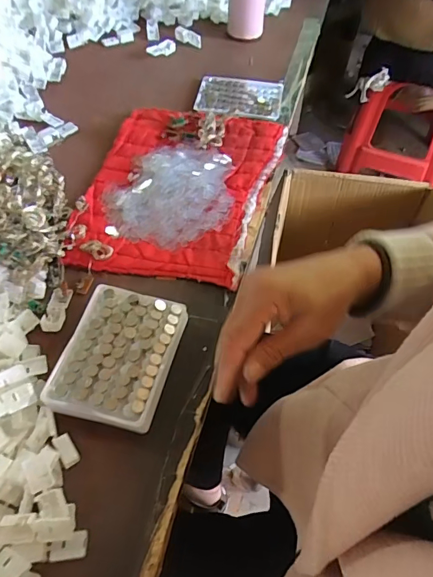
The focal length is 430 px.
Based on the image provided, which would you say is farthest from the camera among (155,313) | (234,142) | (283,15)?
(283,15)

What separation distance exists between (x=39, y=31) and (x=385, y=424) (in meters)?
0.869

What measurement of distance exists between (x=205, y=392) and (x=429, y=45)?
130.4cm

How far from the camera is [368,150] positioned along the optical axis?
59.76 inches

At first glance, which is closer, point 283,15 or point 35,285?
point 35,285

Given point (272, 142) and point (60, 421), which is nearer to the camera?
point (60, 421)

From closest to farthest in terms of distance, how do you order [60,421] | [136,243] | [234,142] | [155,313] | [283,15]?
[60,421], [155,313], [136,243], [234,142], [283,15]

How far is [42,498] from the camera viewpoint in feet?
1.098

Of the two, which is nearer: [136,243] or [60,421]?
[60,421]

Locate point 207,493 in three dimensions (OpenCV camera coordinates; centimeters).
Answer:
(-1.8, 40.1, 81.2)

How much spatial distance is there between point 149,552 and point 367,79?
1373 millimetres

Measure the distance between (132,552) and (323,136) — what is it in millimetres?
1801

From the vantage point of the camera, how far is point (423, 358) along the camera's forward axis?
226 millimetres

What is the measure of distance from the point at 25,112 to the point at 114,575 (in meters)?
0.621

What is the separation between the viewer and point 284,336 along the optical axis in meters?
0.302

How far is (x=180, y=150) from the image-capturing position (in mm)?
602

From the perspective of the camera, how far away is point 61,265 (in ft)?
1.614

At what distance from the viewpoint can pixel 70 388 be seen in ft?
1.235

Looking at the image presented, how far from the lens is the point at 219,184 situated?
0.566 m

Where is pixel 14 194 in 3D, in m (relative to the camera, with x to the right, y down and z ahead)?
(-0.209, -0.096, 0.459)

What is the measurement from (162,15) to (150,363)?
0.731 meters

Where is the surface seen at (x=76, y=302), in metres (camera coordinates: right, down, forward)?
(-0.152, 0.017, 0.469)

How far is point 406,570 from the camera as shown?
0.661ft
